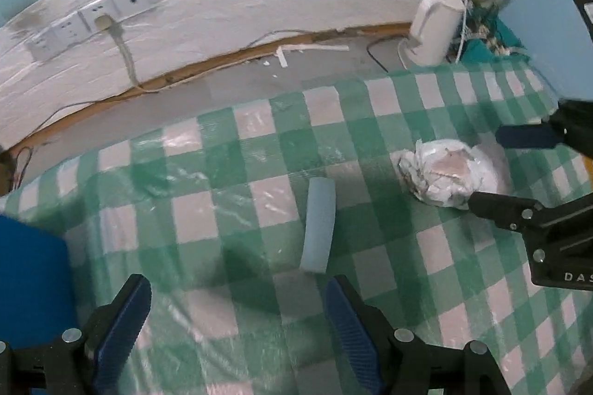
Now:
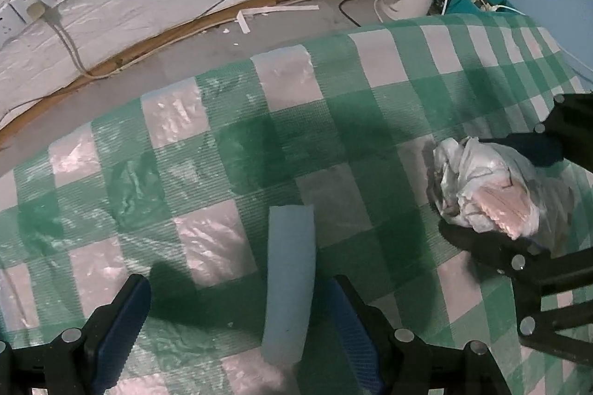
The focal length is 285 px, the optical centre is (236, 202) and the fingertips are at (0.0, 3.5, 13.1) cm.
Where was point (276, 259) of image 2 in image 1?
[312, 209]
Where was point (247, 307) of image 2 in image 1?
[291, 241]
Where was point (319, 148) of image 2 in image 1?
[340, 150]
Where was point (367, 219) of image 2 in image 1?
[368, 195]
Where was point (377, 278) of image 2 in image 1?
[373, 233]
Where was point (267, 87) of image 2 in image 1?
[312, 111]
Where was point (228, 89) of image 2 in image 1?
[288, 109]
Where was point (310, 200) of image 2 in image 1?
[333, 178]
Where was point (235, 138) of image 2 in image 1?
[290, 139]
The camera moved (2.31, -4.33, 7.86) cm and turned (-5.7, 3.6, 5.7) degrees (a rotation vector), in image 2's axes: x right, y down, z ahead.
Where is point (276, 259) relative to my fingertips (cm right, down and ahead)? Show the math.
Match in image 1: (312, 209)
Lens distortion: small
Without the rotation = (312, 209) rotated by (5.7, -3.6, -5.7) degrees = (292, 174)
Parallax in y = 174 - 259 = -85 px
Pixels from centre = 174 - 202 = -28 px
Depth = (focal length * move down - pixels from centre * move ahead) / parallax = (285 * (-4.33) - (-28) * 7.86) / (-85) = (-1234.05 - (-220.08)) / (-85) = -1013.97 / (-85) = 11.9 cm
Right of the camera = (x - centre x) * depth / focal length = (276 - 236) * 11.9 / 285 = 1.7 cm
Down from the camera = (y - centre y) * depth / focal length = (259 - 202) * 11.9 / 285 = 2.4 cm
From the fingertips = (right, down, depth) - fingertips = (1.7, 2.4, 11.9) - (0.0, 3.5, 13.1) = (1.7, -1.1, -1.2) cm
Is that point where the fingertips would close? maybe
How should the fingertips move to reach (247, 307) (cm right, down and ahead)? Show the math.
Match in image 1: (291, 241)
Lens distortion: small
Without the rotation = (291, 241) rotated by (5.7, -3.6, -5.7) degrees = (274, 208)
Parallax in y = 208 - 307 = -99 px
Pixels from centre = 208 - 202 = 6 px
Depth = (focal length * move down - pixels from centre * move ahead) / parallax = (285 * (-4.33) - 6 * 7.86) / (-99) = (-1234.05 - 47.16) / (-99) = -1281.21 / (-99) = 12.9 cm
Right of the camera: about 0.5 cm
Down from the camera: about 5.0 cm
From the fingertips = (right, down, depth) - fingertips = (0.5, 5.0, 12.9) - (0.0, 3.5, 13.1) = (0.5, 1.5, -0.2) cm
Is that point where the fingertips would close? maybe
